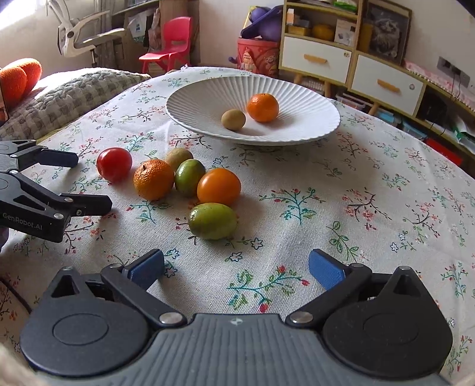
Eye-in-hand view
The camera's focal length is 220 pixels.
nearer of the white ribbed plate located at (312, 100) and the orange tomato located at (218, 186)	The orange tomato.
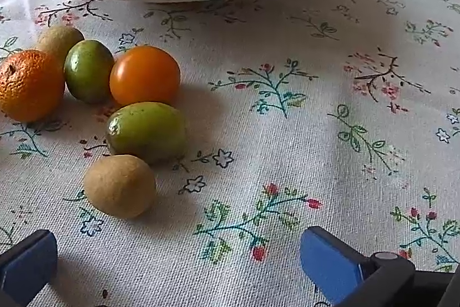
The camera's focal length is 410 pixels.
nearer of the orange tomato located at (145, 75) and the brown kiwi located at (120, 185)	The brown kiwi.
